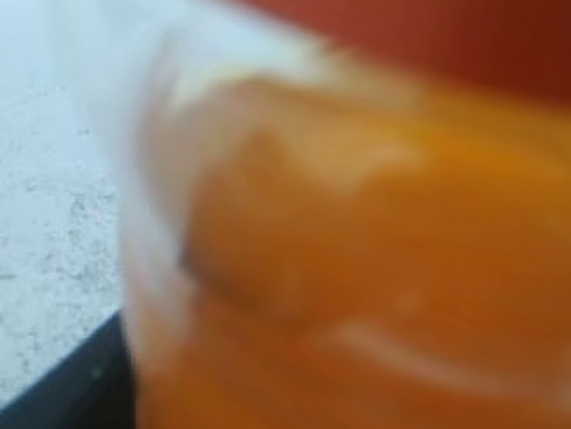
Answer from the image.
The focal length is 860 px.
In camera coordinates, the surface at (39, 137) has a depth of 17.2 cm.
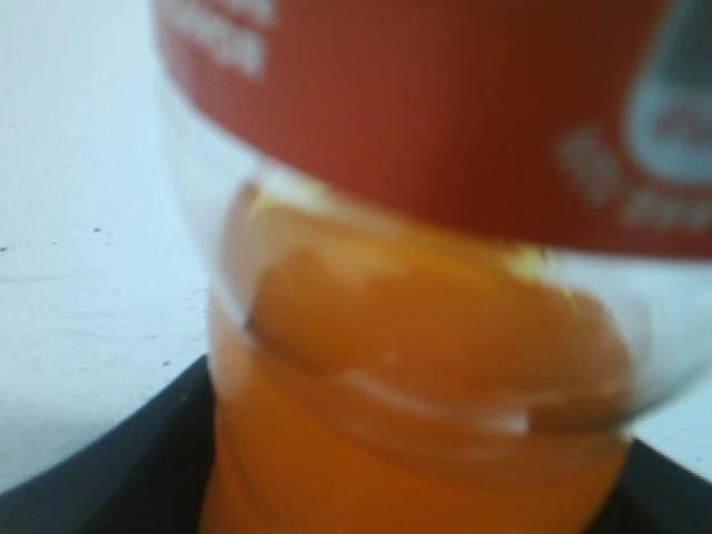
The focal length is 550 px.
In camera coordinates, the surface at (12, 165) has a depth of 20.5 cm.
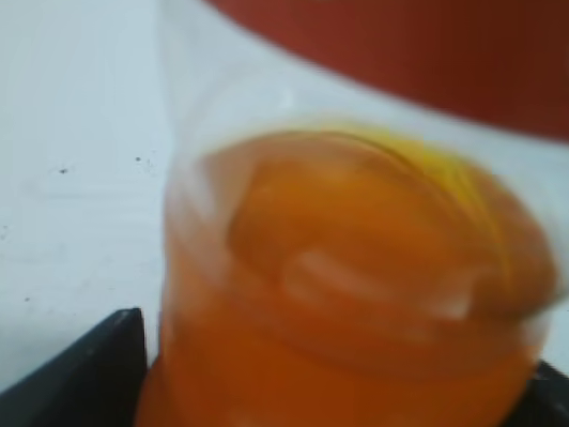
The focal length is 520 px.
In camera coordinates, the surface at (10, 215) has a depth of 16.5 cm.
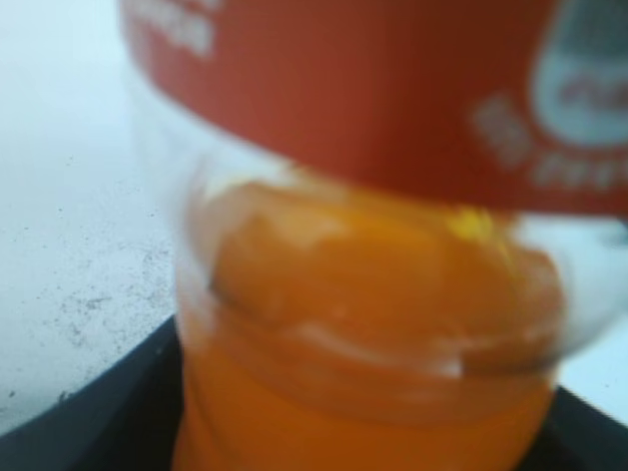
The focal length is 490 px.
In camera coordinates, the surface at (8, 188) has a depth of 17.3 cm.
